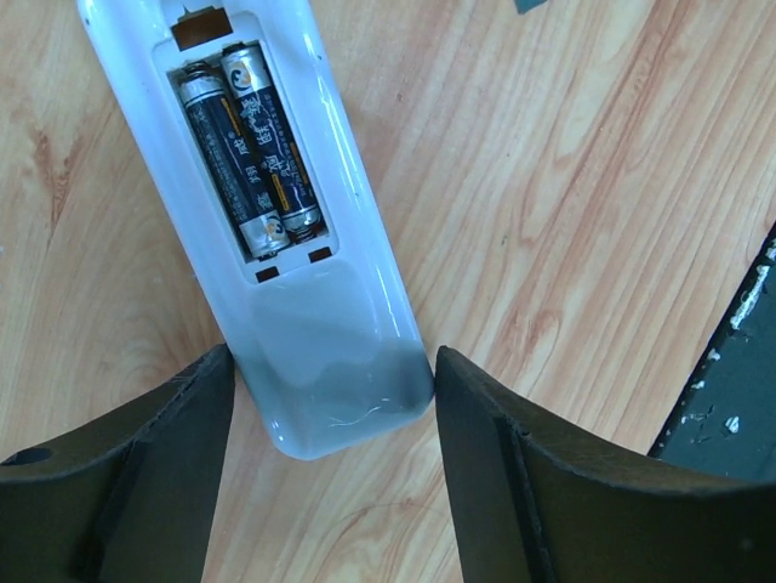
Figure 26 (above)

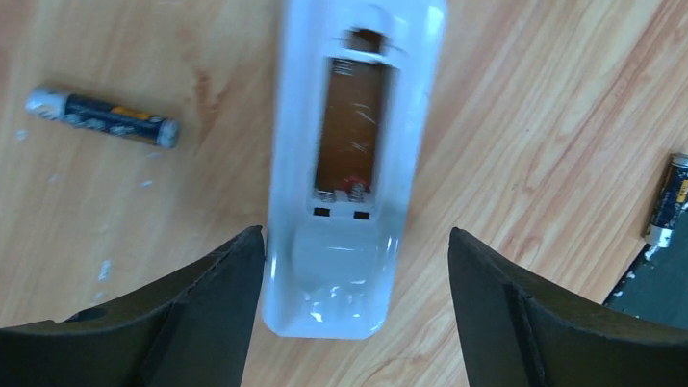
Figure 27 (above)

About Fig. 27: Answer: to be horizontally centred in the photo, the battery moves right.
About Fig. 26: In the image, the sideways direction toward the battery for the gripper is left.
